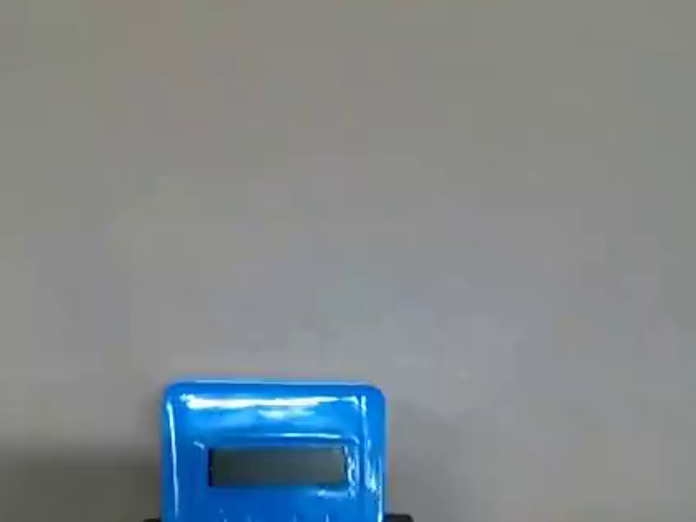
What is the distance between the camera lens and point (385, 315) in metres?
0.184

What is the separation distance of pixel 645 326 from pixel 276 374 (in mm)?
111

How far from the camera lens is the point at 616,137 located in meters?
0.207

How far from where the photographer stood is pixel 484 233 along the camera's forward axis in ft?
0.636

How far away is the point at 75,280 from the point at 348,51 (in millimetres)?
107

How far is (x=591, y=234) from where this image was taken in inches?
7.80

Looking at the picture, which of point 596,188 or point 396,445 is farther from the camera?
point 596,188

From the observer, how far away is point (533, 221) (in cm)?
19.7

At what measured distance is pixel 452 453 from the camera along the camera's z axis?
0.176 meters

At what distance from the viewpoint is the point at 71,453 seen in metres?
0.164

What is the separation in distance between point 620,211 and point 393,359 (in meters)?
0.085

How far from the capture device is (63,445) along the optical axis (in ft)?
0.539

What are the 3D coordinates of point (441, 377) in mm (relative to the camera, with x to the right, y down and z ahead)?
(26, 34, 181)

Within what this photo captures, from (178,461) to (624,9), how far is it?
19.7 centimetres

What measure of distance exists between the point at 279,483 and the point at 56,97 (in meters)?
0.132

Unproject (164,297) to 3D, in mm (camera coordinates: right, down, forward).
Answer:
(-52, 10, 178)

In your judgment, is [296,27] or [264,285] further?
[296,27]

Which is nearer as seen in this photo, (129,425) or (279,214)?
(129,425)

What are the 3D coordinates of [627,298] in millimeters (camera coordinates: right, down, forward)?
(83, 12, 194)

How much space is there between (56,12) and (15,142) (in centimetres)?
4.3

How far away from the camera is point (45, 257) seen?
0.579ft
